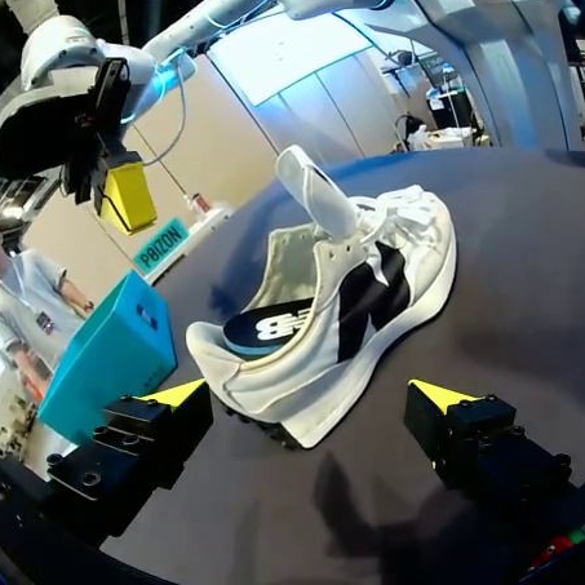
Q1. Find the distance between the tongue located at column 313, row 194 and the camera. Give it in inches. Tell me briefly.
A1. The range from the camera to the tongue located at column 313, row 194 is 6.3 in.

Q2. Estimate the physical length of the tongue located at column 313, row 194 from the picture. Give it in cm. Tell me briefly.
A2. The actual length of the tongue located at column 313, row 194 is close to 7.6 cm.

